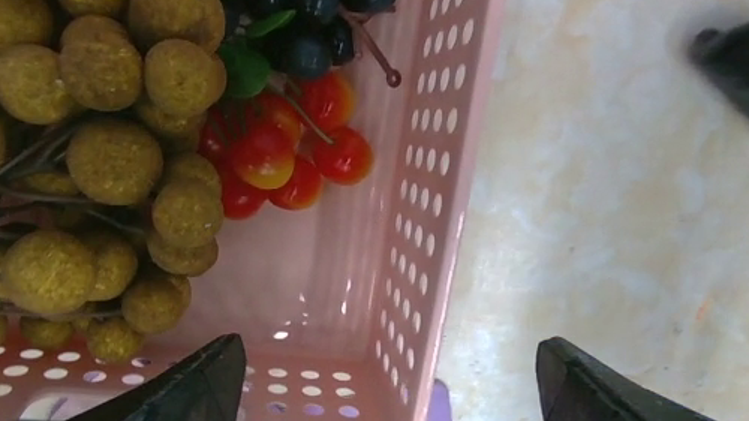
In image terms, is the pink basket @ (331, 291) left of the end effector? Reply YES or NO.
YES
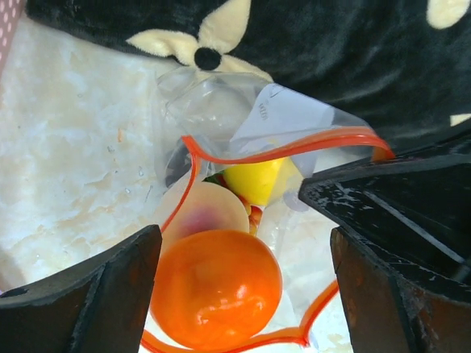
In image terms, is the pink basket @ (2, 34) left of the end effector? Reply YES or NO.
YES
